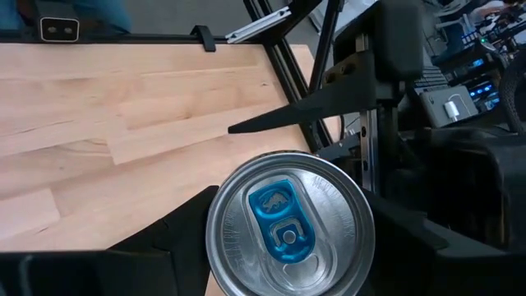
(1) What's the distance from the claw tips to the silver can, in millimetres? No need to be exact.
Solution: 31
